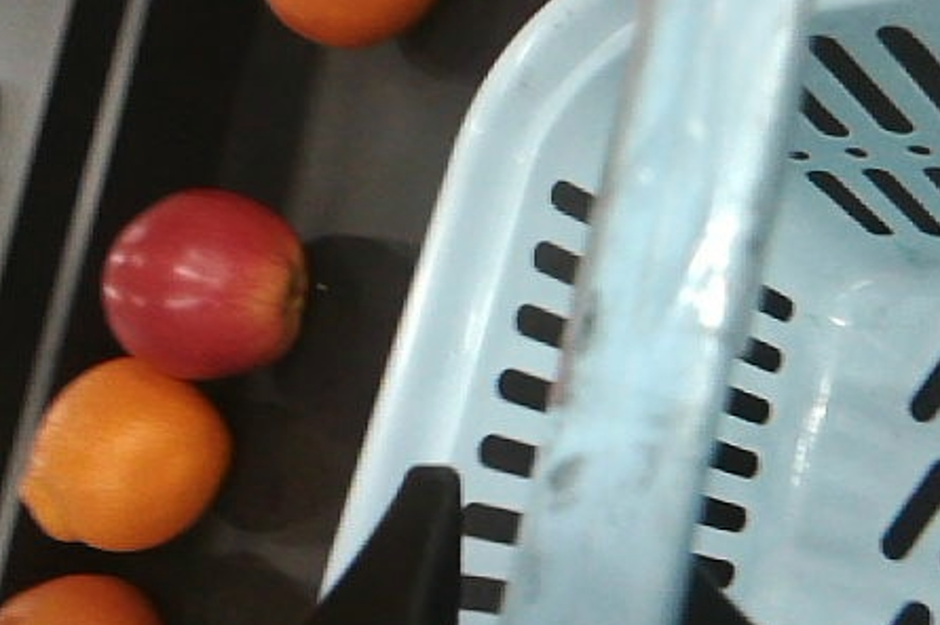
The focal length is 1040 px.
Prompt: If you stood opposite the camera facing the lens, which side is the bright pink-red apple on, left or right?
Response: right

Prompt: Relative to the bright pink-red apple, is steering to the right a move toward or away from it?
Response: away from

